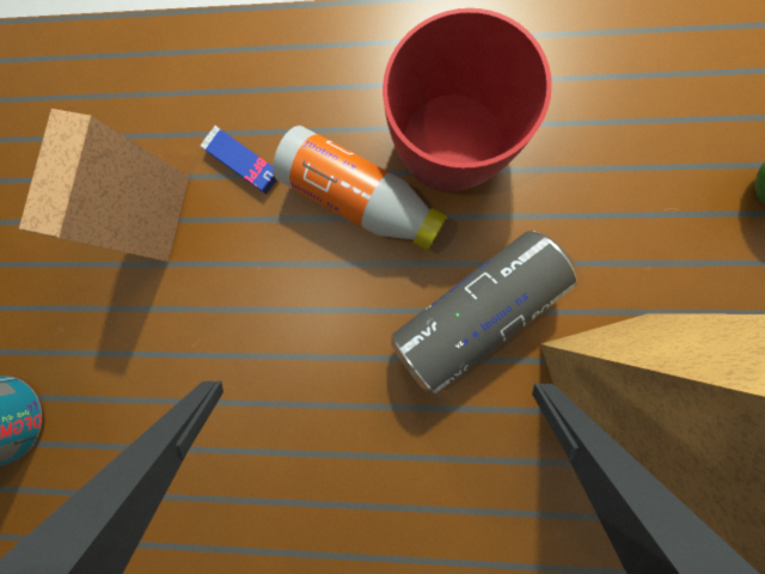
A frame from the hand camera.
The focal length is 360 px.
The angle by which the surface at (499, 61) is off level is 84 deg.
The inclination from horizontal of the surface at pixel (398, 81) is 85 deg.
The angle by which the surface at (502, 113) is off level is 76 deg.
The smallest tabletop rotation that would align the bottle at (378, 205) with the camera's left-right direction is 30 deg.
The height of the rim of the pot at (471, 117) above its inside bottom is 7 cm.
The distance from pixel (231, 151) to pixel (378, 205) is 15 cm.
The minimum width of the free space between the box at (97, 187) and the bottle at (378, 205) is 9 cm.
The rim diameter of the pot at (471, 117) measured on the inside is 10 cm.
